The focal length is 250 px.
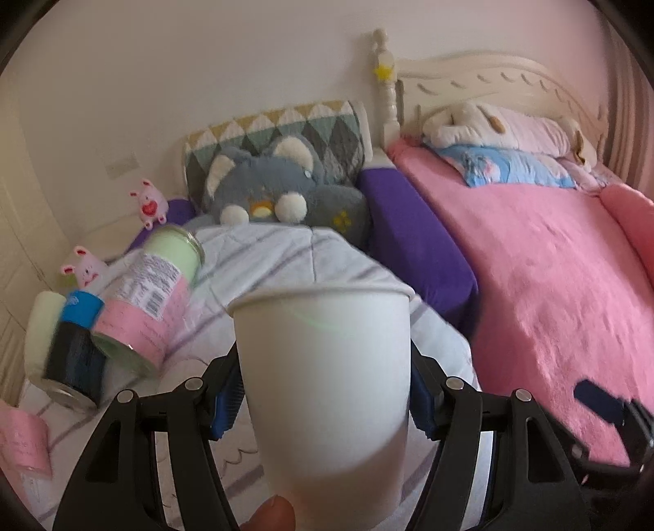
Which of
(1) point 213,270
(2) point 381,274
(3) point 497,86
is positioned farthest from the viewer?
(3) point 497,86

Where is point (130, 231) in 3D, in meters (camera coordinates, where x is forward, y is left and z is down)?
(1.005, 0.973, -0.189)

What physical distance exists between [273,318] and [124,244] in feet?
4.113

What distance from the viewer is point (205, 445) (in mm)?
50

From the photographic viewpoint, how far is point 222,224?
0.735 meters

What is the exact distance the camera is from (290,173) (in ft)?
2.369

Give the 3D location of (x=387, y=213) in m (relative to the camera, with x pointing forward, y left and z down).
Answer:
(0.559, -0.152, -0.128)

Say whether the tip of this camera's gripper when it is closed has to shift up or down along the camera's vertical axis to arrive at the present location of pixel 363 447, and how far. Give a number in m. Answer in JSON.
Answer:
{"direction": "down", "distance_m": 0.020}

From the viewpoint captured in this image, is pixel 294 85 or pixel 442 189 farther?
pixel 294 85

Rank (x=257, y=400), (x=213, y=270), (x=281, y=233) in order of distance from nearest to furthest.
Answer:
1. (x=257, y=400)
2. (x=213, y=270)
3. (x=281, y=233)

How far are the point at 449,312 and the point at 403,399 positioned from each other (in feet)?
1.319

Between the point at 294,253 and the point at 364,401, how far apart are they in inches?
8.00

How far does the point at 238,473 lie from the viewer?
0.358ft

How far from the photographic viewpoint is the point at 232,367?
0.086 m

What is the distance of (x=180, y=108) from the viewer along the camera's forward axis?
31.82 inches

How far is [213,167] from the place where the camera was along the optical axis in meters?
0.755

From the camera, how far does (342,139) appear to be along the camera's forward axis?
2.576 ft

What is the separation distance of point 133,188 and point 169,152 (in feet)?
1.117

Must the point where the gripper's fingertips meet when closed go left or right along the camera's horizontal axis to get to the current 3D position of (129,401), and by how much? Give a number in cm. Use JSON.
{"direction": "left", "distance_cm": 6.3}

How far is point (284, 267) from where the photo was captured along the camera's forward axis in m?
0.243

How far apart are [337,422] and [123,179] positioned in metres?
1.523

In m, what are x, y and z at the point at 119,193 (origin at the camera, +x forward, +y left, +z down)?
(1.047, 1.145, -0.430)

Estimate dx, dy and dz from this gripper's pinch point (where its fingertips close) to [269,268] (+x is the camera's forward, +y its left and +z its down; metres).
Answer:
(0.113, 0.050, -0.035)

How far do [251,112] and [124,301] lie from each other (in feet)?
3.259

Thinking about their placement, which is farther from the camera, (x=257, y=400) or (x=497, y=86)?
(x=497, y=86)

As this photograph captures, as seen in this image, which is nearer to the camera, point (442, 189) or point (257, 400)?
point (257, 400)

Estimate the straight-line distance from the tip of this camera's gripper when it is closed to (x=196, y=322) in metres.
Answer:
0.136
